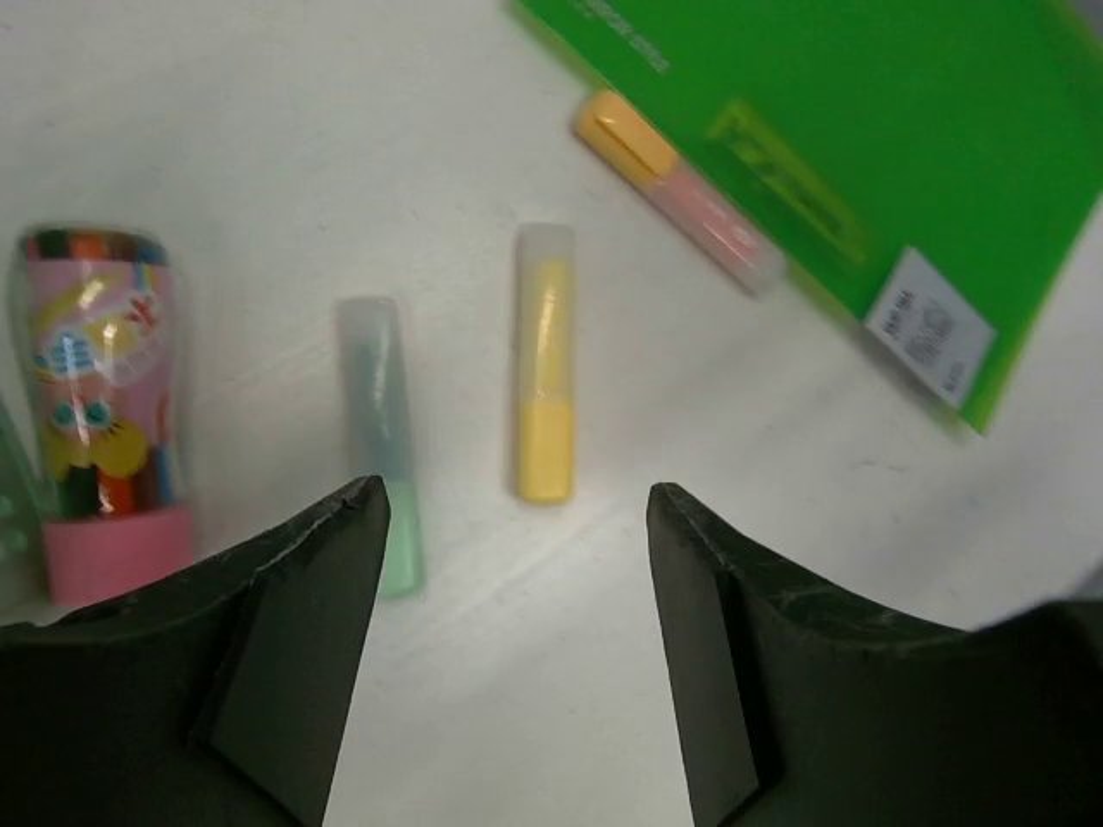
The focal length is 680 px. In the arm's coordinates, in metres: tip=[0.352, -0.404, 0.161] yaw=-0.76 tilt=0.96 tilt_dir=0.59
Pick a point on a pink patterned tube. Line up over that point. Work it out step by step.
Pink patterned tube: pixel (104, 414)
Spot straight below the gripper: (428, 472)
Gap right in the picture ≈ -0.109 m
Gap up in the picture ≈ 0.020 m
Picture right, in the arm's axes = (cos(yaw), sin(yaw)) = (cos(-0.76), sin(-0.76)) = (0.725, -0.689)
Picture up, in the arm's axes = (-sin(yaw), cos(yaw)) = (0.689, 0.725)
Move = gap right × picture right + gap up × picture up = -0.109 × (0.725, -0.689) + 0.020 × (0.689, 0.725) = (-0.065, 0.090) m
Goal = tip + move = (0.352, -0.404) + (-0.065, 0.090) = (0.287, -0.314) m
Distance to move = √((-0.065)² + 0.090²) = 0.111 m
Lined up already (within 0.02 m)? 0.111 ≥ 0.02, so no
